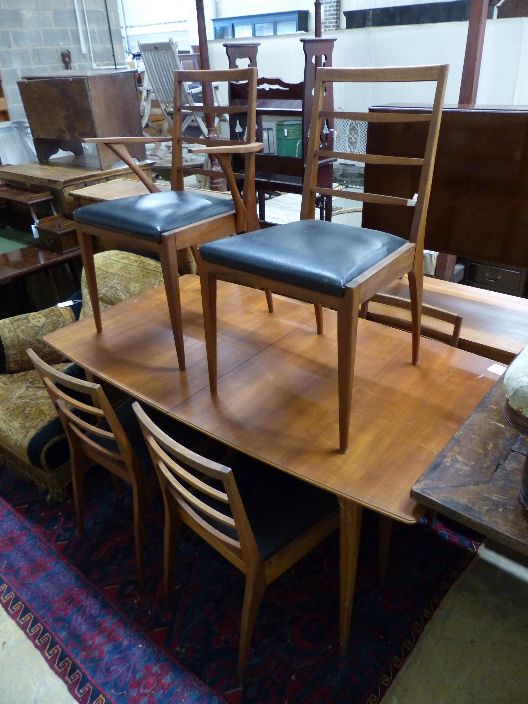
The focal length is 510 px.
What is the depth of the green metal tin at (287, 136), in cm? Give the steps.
Edges: (288, 120), (288, 156)
Actual size ≈ 27.1 cm
Size in pixels = 156 - 120 = 36 px
Distance from the camera = focal length · actual size / size in pixels = 510 · 27.1 / 36 = 383.9 cm
